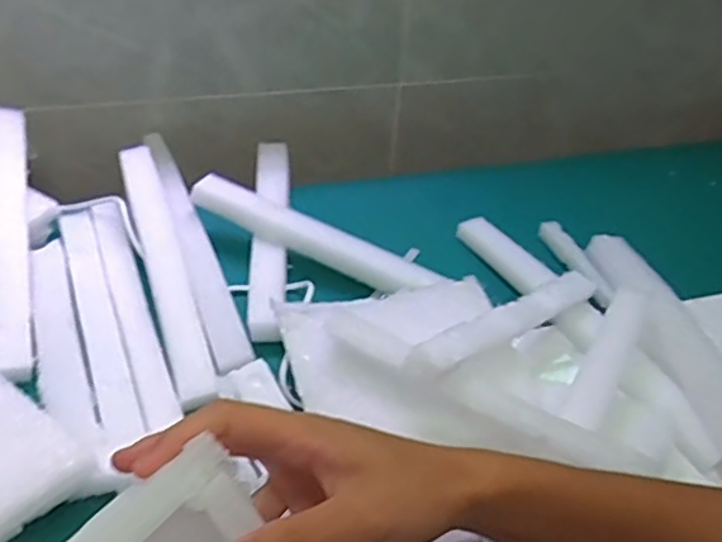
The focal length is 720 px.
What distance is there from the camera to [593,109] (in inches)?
48.24

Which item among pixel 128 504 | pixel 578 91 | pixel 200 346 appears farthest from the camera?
pixel 578 91

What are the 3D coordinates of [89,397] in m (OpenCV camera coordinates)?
(-0.208, 0.097, 0.549)

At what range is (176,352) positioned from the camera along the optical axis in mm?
586

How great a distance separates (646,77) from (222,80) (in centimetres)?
65.5

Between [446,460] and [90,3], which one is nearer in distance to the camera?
[446,460]

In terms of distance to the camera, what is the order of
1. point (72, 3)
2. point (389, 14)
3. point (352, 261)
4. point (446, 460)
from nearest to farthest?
1. point (446, 460)
2. point (352, 261)
3. point (72, 3)
4. point (389, 14)

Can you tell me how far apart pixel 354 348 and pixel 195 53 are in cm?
51.7

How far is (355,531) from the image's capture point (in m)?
0.29

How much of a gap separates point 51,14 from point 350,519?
693mm

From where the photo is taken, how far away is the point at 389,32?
35.15 inches

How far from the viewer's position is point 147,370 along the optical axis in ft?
1.88

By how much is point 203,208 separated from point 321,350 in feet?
0.82

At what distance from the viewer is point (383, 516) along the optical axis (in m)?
0.30

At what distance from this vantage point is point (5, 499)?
44.0cm

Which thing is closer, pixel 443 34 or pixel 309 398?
pixel 309 398

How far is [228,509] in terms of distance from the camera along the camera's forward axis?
0.29 metres

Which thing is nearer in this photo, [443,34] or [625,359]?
[625,359]

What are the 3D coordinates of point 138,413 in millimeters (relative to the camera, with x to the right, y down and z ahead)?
(-167, 107, 537)

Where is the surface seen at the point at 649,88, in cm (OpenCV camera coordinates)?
(45.4, -28.8, 112.7)

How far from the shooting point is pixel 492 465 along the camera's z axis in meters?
0.34

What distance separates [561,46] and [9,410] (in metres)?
0.93

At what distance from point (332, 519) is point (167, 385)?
0.30 m
